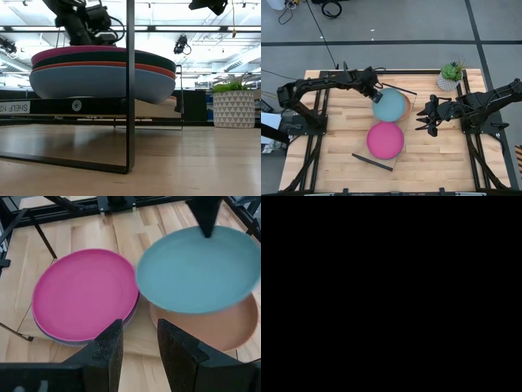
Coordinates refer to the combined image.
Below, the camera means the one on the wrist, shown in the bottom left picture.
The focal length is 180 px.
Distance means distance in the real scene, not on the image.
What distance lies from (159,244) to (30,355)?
1.091 ft

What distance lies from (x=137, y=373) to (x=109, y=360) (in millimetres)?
289

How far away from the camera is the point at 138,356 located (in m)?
0.34

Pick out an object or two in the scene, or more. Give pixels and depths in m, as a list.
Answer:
- light blue plate [200, 269]: 0.279 m

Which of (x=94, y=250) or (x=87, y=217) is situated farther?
(x=87, y=217)

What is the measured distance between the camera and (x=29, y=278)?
1.493ft

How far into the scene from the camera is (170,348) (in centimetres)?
8.8

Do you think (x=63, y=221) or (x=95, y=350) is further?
(x=63, y=221)

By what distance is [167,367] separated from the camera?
0.10 meters

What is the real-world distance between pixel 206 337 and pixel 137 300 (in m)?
0.14

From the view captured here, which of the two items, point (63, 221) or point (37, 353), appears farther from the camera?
point (63, 221)

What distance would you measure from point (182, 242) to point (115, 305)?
165 mm

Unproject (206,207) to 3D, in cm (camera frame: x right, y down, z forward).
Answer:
(12.3, -14.0, 29.1)

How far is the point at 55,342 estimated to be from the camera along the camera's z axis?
36.4cm

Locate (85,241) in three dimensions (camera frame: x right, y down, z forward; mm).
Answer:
(-134, -158, 524)

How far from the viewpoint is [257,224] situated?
278 millimetres

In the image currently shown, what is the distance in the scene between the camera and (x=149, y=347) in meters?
0.31

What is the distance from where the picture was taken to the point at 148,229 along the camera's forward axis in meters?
0.54
